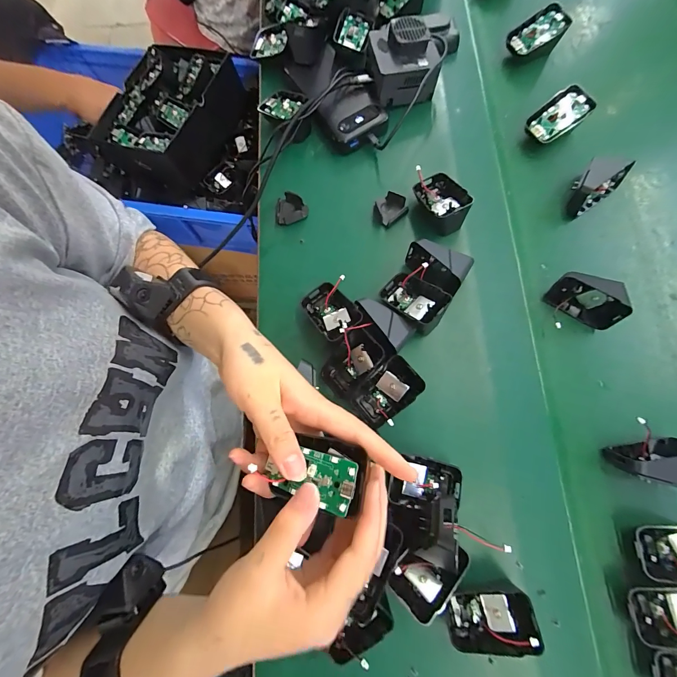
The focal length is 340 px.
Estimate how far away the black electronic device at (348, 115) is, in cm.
42.7
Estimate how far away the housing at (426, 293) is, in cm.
35.8
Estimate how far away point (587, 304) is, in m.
0.331
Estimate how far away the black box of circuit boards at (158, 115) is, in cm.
64.7
